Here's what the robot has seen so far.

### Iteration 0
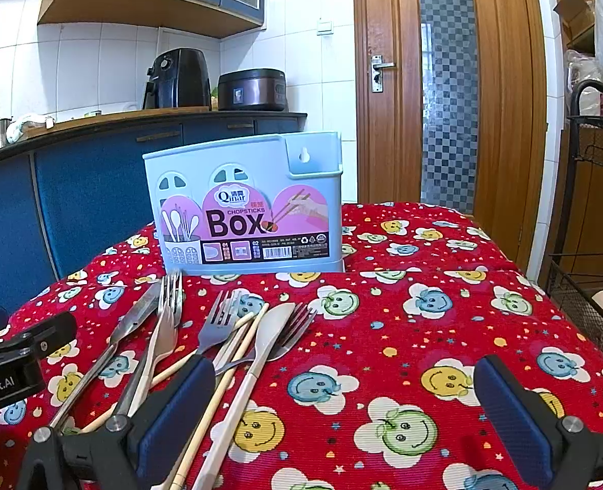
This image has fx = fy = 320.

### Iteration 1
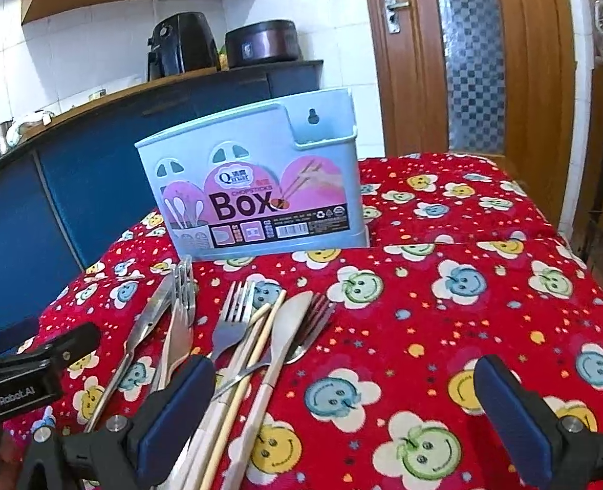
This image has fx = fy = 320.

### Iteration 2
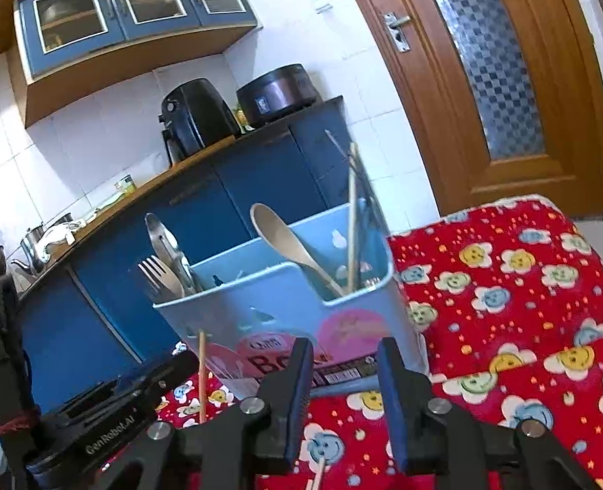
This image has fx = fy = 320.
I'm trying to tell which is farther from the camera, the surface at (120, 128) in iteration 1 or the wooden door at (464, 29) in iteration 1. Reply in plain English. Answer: The wooden door at (464, 29) in iteration 1 is farther.
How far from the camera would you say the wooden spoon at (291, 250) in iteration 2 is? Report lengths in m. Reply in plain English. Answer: It's roughly 0.231 meters from the lens.
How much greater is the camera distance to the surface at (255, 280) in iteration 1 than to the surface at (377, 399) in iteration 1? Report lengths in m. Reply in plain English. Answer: Around 0.110 meters, I think.
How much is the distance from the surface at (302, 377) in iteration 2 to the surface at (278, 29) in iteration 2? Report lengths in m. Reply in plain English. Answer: It comes to 1.598 meters.
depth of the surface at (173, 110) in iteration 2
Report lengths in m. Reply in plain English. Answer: About 0.978 meters.
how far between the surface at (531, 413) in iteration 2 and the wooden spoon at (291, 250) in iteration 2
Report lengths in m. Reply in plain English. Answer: About 0.203 meters.
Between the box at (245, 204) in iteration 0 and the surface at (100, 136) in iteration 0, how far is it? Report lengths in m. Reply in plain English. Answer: Just about 0.588 meters.
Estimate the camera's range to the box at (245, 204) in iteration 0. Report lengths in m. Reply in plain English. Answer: Close to 0.269 meters.
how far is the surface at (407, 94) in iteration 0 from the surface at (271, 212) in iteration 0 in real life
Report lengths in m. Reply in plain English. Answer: Best guess: 1.236 meters.
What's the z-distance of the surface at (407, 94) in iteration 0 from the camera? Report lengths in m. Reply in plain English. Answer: I'd say 1.217 meters.
